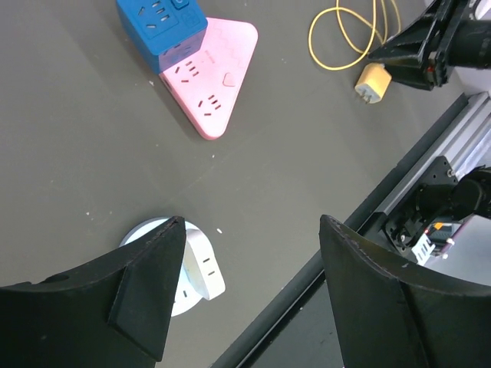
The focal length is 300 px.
**Question:** How far is the pink power strip from my fingertips in centimetres?
**Answer:** The gap is 22.2 cm.

**Question:** Should you shift left or right to be lined up with the blue cube?
**Answer:** left

**Question:** For alignment with the yellow plug, would you move the gripper left or right?
**Answer:** Right, I think.

**Question:** What depth does the camera see the blue cube at in centimetres?
**Answer:** 25.3 cm or so.

**Question:** Question for the scene: gripper goes 80 cm ahead in its facing direction — is the yellow plug still beyond it? Answer yes or no.
**Answer:** No

